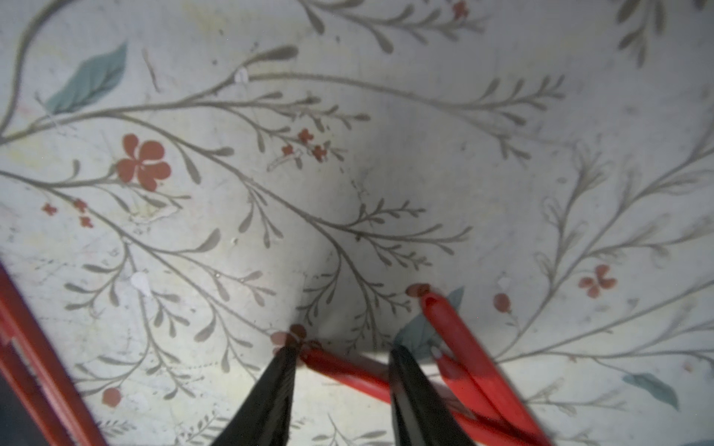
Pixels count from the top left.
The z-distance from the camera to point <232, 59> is 6.6cm.
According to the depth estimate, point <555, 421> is 10.7cm from the camera.
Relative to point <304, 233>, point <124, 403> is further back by 2.1cm.
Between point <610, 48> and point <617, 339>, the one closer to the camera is point <610, 48>.
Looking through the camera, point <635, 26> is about 6.4cm away.
